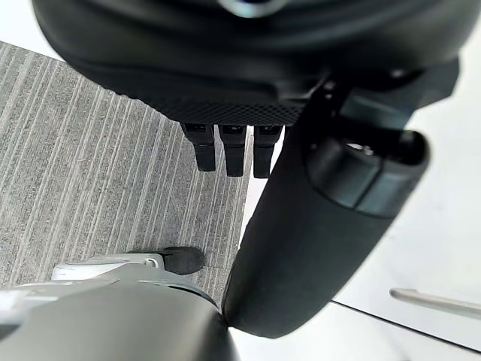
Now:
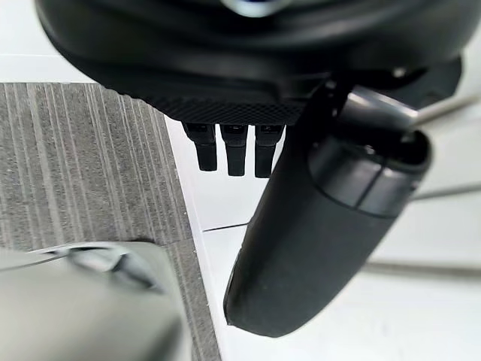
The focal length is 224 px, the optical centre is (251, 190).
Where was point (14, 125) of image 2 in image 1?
[144, 126]
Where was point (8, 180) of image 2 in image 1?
[121, 166]
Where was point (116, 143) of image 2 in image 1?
hidden
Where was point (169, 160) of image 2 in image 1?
[242, 194]
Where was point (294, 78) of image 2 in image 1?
on the gripper
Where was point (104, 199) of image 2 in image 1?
[181, 208]
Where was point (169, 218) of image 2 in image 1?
[222, 244]
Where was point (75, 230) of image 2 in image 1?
[149, 224]
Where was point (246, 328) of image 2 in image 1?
on the gripper
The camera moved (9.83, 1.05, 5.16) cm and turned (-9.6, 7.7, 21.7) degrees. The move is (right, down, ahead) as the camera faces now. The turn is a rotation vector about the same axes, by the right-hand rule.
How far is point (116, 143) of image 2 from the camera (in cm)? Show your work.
In image 1: hidden, so can't triangulate
Depth by eye ≈ 59.0 cm
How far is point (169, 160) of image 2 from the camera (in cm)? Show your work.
In image 1: (242, 194)
Lens distortion: small
With the camera's turn undone = (242, 194) rotated by (9.6, -7.7, -21.7) degrees = (207, 166)
Parallax in x = 207 - 169 = 38 px
Pixels from centre = 207 - 251 = -44 px
Depth = (focal length · move right - pixels from centre · move ahead) / parallax = (224 · 9.83 - (-44) · 5.16) / 38 = (2201.92 - (-227.04)) / 38 = 2428.96 / 38 = 63.9 cm
